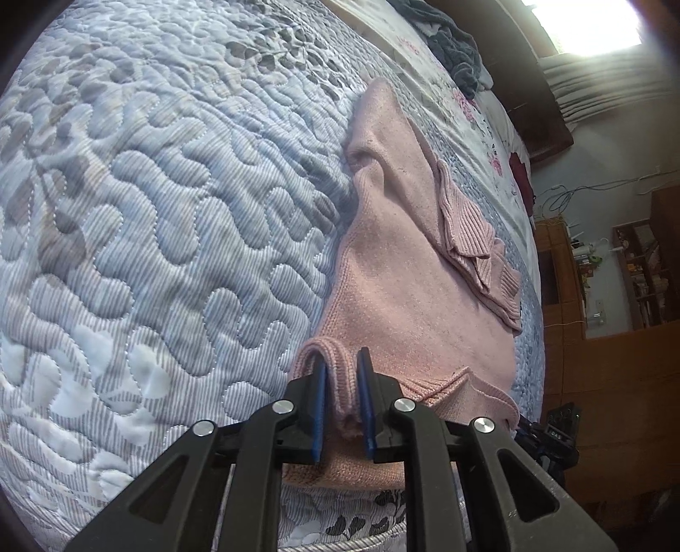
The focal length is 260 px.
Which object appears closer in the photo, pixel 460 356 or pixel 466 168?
pixel 460 356

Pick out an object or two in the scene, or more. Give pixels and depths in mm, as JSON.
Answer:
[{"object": "ribbed hem", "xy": [327, 352], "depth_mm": 115}, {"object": "pink knit sweater", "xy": [407, 297], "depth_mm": 213}]

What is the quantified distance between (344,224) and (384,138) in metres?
0.12

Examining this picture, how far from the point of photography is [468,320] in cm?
31.1

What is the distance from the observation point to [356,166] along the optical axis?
20.3 cm

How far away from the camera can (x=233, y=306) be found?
111 mm

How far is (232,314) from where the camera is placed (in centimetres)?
11.0

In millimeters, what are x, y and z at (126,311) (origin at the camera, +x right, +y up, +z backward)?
(-80, -9, -74)

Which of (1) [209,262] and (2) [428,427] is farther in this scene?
(1) [209,262]

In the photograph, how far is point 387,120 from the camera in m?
0.24

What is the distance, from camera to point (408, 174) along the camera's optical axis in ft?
0.84

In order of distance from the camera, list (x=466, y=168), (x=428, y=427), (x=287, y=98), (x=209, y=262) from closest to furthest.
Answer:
(x=428, y=427) → (x=209, y=262) → (x=287, y=98) → (x=466, y=168)

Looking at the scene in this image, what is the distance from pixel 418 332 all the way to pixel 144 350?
0.20 m

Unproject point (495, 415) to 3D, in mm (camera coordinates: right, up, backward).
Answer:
(154, -125, -201)

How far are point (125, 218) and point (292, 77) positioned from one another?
193 mm

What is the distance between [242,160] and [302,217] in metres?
0.05

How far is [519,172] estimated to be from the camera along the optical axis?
102.5 centimetres

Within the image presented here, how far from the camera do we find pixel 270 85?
6.13 inches
